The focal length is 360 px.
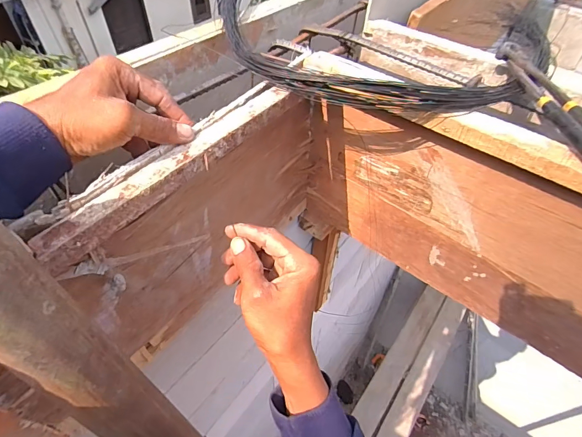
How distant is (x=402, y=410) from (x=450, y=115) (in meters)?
2.01

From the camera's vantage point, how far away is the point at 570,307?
422mm

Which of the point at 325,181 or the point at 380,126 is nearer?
the point at 380,126

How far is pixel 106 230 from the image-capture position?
0.28 metres

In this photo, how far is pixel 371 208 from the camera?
0.55 m

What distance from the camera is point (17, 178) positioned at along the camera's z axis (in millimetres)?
258

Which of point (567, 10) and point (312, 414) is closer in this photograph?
point (312, 414)

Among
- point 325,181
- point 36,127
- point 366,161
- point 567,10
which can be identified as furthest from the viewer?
point 567,10

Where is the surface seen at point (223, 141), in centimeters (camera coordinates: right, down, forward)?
(-6.4, -7.3, 34.2)

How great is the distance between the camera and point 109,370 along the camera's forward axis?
0.883 ft

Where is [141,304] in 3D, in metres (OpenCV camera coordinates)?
(-0.171, 0.099, 0.415)

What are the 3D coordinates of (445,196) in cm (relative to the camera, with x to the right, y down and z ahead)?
(19.8, -2.9, 45.0)

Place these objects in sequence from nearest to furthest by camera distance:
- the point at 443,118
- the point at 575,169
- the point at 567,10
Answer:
the point at 575,169 → the point at 443,118 → the point at 567,10

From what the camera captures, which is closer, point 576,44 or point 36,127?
point 36,127

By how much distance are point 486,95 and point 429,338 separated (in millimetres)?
2118

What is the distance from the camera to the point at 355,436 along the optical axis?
1.074 ft

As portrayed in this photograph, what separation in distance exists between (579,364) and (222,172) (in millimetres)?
526

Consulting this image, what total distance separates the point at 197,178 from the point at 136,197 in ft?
0.31

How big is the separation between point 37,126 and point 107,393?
7.93 inches

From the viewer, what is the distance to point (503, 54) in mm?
408

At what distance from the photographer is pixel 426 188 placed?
18.15 inches

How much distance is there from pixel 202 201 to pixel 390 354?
205.5cm

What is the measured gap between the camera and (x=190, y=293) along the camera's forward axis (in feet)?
1.58
